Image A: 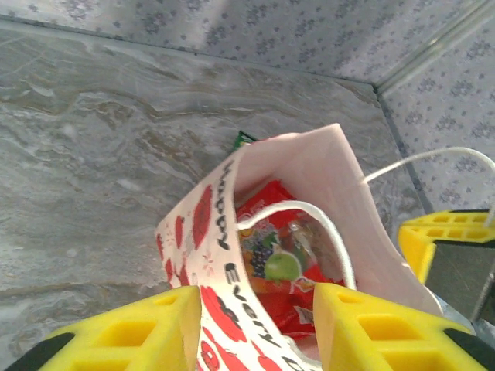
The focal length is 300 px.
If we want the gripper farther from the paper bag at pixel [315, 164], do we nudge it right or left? left
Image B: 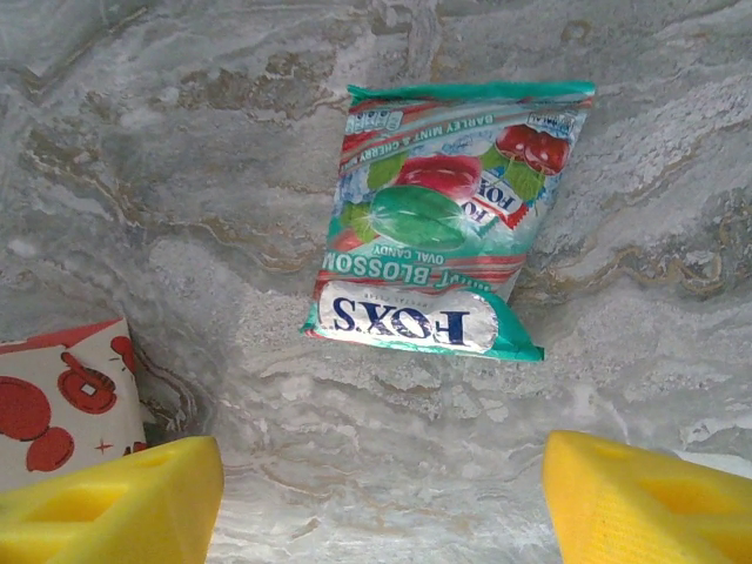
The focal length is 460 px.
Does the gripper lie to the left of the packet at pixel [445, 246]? Yes.
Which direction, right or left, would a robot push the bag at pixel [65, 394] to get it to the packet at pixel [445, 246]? right
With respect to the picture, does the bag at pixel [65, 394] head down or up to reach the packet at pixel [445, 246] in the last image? up
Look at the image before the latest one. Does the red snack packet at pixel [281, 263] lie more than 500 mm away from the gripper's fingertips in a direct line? No.
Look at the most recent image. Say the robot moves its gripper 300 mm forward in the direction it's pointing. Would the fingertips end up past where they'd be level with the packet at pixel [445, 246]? Yes.
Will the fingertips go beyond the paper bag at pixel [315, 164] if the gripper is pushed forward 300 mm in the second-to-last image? Yes.
